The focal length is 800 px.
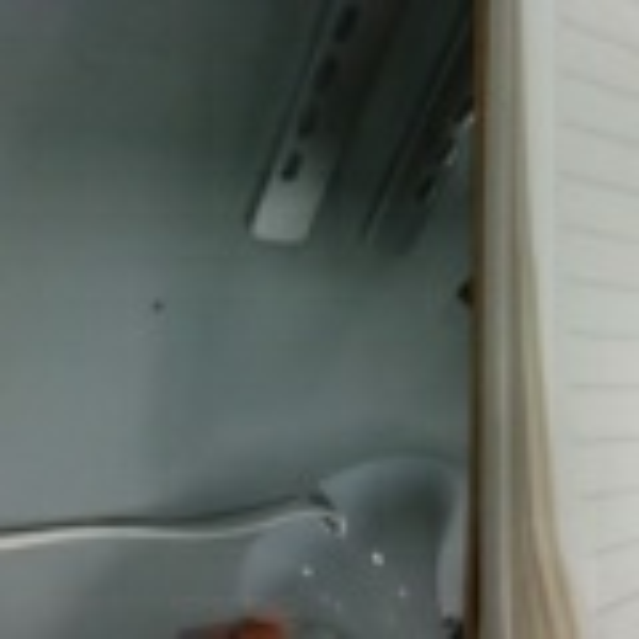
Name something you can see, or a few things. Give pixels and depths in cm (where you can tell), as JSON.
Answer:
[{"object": "table", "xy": [146, 535], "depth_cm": 33.9}, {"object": "book", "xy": [604, 300]}]

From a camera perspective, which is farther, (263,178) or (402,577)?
(402,577)

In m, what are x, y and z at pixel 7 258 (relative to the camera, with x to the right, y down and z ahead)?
(-0.099, -0.026, 0.240)

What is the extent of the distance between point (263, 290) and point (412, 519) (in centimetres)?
17.9

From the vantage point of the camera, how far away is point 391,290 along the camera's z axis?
1.045 feet

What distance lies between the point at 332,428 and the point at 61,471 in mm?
114

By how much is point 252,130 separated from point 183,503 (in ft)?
0.552

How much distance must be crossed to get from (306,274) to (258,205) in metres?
0.039

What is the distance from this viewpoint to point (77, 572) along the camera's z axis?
13.43 inches

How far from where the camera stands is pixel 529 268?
0.114 metres

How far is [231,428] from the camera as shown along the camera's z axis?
0.327m

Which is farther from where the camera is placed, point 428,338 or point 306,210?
point 428,338

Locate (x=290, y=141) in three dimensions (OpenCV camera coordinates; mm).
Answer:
(-17, -64, 252)

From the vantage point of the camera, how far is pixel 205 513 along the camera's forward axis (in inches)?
13.90

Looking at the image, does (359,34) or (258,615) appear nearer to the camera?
(359,34)

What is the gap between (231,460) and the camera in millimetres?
339

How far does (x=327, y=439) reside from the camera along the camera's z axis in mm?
360

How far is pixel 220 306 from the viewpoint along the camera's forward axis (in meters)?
0.286
